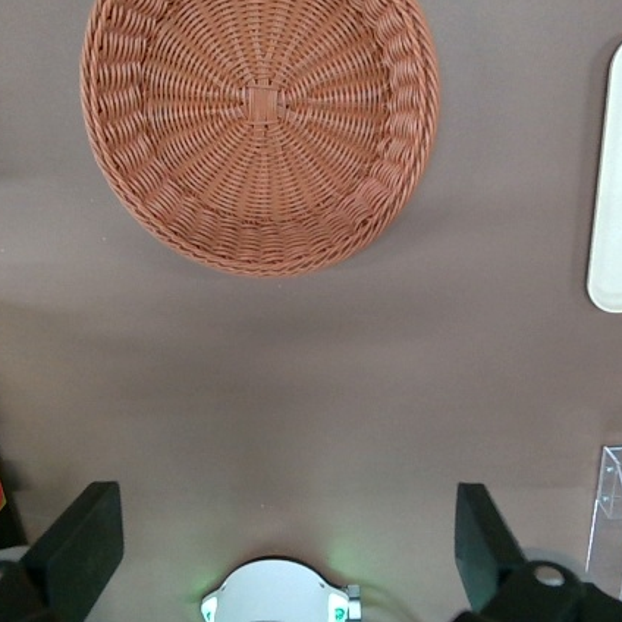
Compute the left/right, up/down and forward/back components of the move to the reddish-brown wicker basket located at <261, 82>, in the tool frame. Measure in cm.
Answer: left by 5.1 centimetres, up by 19.4 centimetres and forward by 37.7 centimetres
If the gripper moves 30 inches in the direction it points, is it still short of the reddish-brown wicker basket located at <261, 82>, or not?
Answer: no
